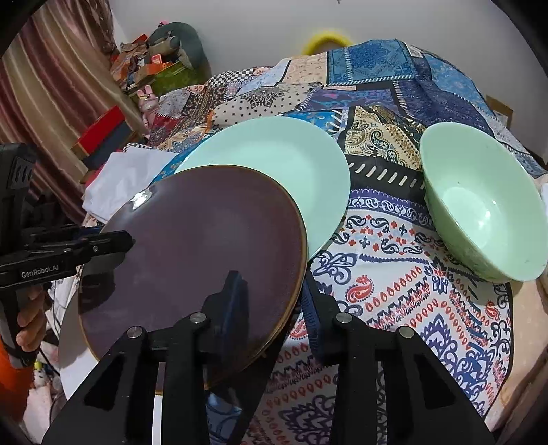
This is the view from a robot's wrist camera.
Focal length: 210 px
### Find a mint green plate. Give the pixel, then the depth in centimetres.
283,161, 19.7 cm

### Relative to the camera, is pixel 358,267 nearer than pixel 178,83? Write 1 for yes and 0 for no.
1

